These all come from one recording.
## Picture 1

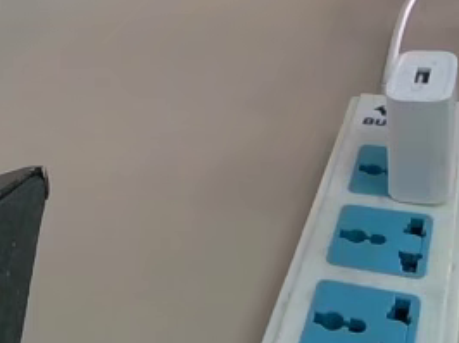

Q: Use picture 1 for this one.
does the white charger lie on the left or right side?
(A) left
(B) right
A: B
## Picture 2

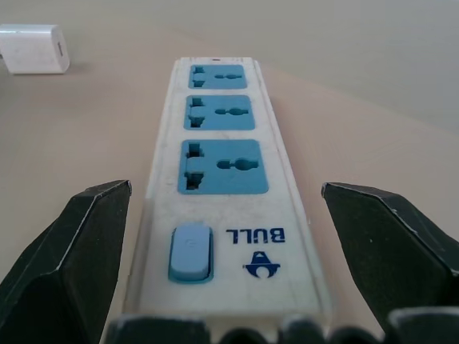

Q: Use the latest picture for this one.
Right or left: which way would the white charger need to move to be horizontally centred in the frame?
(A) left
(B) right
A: B
